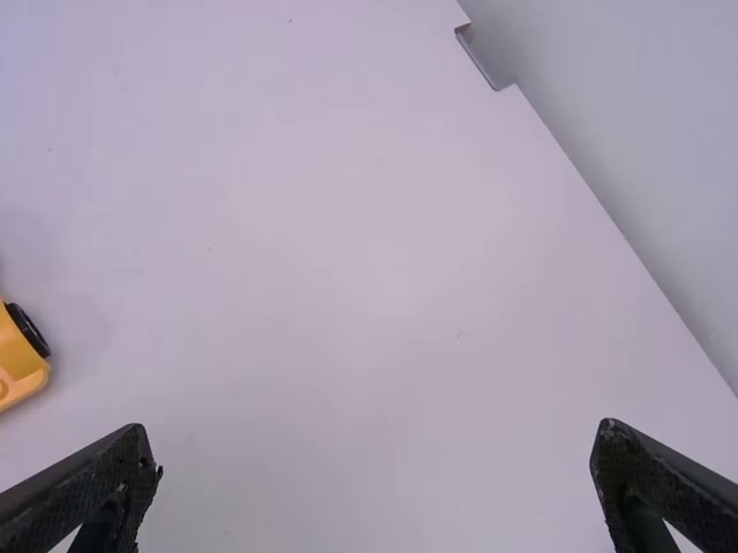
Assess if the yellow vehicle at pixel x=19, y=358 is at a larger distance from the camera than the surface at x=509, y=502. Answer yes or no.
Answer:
no
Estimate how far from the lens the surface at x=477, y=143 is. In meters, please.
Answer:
The surface at x=477, y=143 sits about 0.354 m away.
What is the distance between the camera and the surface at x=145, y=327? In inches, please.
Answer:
It's about 8.6 in away.
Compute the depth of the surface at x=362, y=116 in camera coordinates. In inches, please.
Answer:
Somewhere near 12.3 in.
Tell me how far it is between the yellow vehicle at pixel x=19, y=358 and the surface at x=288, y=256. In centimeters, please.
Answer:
I get 13.2 cm.
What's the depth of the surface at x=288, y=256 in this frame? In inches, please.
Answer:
Somewhere near 10.3 in.
